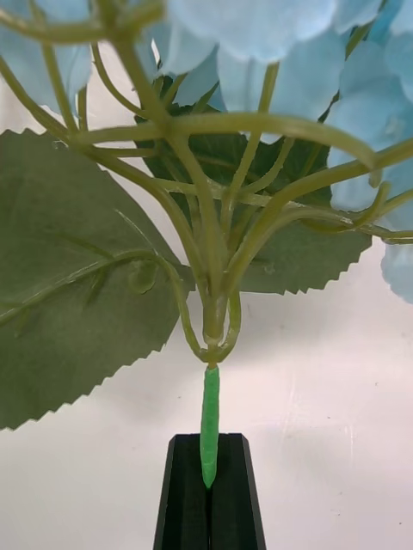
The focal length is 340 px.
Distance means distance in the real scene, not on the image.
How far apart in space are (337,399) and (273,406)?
0.100 ft

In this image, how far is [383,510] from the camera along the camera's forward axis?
0.16 metres

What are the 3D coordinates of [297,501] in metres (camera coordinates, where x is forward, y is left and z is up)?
(0.168, -0.048, -0.113)

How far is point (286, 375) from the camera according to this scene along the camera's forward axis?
0.16 metres

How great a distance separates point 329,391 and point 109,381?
0.11 metres

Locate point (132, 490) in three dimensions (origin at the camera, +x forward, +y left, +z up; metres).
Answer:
(0.179, 0.037, -0.115)

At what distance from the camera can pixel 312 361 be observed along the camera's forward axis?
159 mm

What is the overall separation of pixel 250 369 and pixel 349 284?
0.06 m

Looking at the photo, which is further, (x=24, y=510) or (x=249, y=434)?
(x=24, y=510)

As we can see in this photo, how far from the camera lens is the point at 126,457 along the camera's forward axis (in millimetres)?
177

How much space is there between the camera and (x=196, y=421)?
6.67 inches

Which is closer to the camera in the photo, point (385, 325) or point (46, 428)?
point (385, 325)

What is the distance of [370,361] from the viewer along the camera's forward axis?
15.6 cm

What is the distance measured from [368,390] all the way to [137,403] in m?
0.11

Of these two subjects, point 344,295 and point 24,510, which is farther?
point 24,510

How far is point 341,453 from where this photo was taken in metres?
0.16

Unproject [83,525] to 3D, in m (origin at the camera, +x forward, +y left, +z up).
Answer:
(0.186, 0.066, -0.139)

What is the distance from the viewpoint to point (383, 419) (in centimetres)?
15.8

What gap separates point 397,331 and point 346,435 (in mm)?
56

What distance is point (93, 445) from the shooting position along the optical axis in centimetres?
17.9

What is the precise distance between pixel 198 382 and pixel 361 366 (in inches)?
3.05
